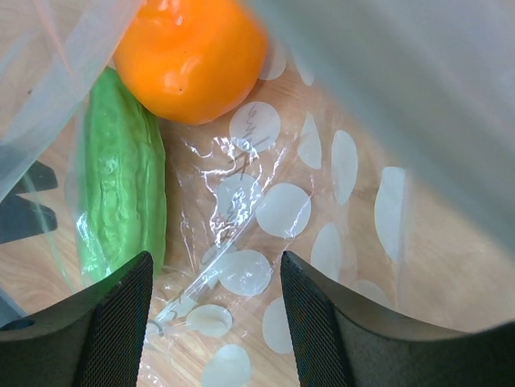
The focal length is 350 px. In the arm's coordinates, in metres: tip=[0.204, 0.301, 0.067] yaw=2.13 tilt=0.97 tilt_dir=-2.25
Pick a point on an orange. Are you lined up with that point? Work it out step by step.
Orange: pixel (190, 56)
Going straight down, the gripper lands at: (260, 255)
Error right in the image ≈ -0.011 m
Error up in the image ≈ 0.091 m
Image right, in the arm's axes = (cos(yaw), sin(yaw)) = (cos(2.13), sin(2.13)) = (-0.531, 0.848)
Image up, in the arm's axes = (-sin(yaw), cos(yaw)) = (-0.848, -0.531)
Move = error right × image right + error up × image up = -0.011 × (-0.531, 0.848) + 0.091 × (-0.848, -0.531) = (-0.071, -0.058) m
Target = tip + move = (0.204, 0.301) + (-0.071, -0.058) = (0.133, 0.243) m
Distance to move = √((-0.071)² + (-0.058)²) = 0.092 m
Lined up (within 0.02 m)? 0.092 ≥ 0.02, so no
